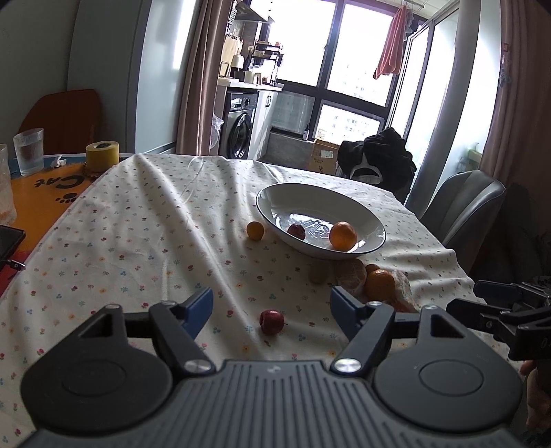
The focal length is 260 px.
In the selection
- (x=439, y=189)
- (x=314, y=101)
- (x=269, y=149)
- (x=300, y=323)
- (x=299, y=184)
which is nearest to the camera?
(x=300, y=323)

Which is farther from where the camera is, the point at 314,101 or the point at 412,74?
the point at 314,101

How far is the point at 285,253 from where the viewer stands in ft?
1.14

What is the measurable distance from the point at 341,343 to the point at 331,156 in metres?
2.50

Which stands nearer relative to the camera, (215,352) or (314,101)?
(215,352)

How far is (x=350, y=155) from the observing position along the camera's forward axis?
1.33 metres

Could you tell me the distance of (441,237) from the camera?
1139 mm

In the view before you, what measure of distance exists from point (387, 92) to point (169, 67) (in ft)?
7.99

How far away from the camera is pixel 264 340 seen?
22.6 centimetres

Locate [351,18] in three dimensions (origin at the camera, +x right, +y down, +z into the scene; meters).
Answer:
(0.894, -2.382, 2.038)

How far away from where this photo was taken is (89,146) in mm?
449

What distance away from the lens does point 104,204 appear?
352 mm

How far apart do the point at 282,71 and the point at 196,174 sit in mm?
2760

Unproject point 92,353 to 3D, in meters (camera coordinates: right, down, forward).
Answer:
(-0.052, 0.036, 0.054)

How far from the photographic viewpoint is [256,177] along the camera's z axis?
564 millimetres

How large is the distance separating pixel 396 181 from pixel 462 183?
382mm

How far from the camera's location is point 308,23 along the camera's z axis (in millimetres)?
2240

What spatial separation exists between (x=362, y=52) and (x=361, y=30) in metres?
0.29

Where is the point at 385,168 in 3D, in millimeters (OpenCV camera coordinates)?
(609, -328, 1253)

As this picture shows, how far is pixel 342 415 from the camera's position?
0.04 m

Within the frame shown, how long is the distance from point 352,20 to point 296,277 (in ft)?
10.16

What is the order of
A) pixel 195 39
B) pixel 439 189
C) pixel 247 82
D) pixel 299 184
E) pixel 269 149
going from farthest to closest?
pixel 269 149 → pixel 247 82 → pixel 439 189 → pixel 195 39 → pixel 299 184

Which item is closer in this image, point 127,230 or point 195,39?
point 127,230
